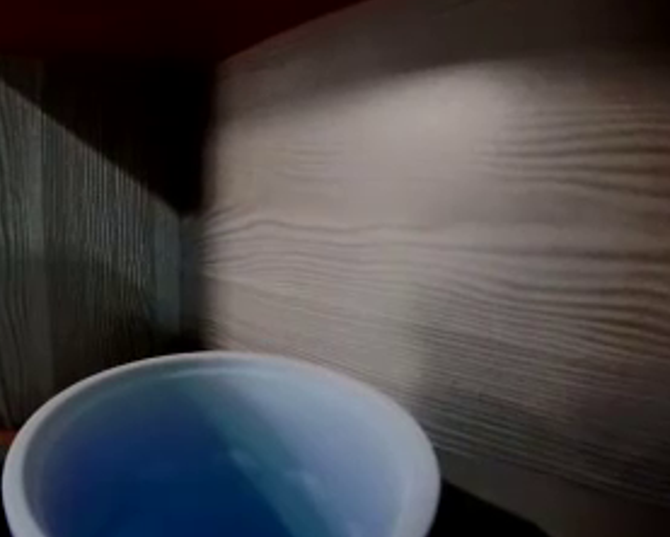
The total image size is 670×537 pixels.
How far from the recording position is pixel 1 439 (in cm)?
12.4

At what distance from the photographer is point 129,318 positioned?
193 millimetres

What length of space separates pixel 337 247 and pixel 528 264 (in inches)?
2.74

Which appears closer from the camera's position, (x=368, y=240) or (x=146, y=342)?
(x=368, y=240)

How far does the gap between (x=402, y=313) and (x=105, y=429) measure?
0.345ft

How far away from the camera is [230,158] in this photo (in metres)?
0.181

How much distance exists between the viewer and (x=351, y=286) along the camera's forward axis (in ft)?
0.483

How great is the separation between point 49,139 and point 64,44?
0.163 feet

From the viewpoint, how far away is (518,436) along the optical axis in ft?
0.373

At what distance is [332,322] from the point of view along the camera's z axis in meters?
0.154

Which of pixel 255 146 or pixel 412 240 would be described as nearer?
pixel 412 240

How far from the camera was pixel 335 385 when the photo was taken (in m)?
0.102

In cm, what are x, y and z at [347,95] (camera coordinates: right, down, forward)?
(0.7, -6.8, 14.0)

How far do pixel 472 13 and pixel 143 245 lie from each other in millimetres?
195

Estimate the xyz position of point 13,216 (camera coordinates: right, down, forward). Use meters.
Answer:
(-0.156, -0.027, 0.132)

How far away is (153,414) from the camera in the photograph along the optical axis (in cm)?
8.9

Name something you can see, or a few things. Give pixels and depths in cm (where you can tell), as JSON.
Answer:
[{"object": "wooden shelf", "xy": [581, 293]}, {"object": "blue cup", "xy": [218, 511], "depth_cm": 9.9}]

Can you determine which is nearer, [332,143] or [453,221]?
[453,221]
